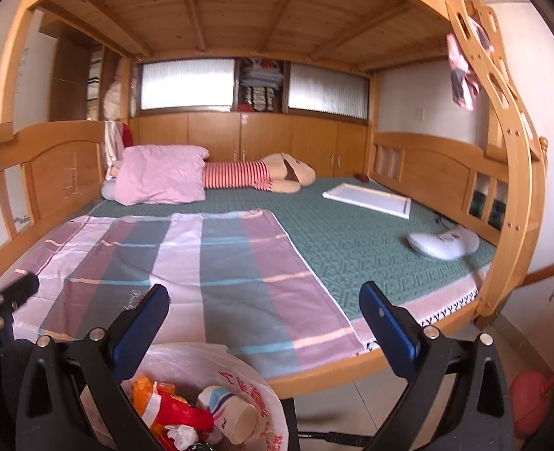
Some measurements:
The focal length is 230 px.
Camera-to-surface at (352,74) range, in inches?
58.8
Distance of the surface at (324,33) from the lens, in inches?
37.5
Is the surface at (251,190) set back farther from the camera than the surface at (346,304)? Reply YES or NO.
YES
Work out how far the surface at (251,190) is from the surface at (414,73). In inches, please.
56.3
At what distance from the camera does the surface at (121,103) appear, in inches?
46.6
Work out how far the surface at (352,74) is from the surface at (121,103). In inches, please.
70.5
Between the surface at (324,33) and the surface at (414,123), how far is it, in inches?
33.5
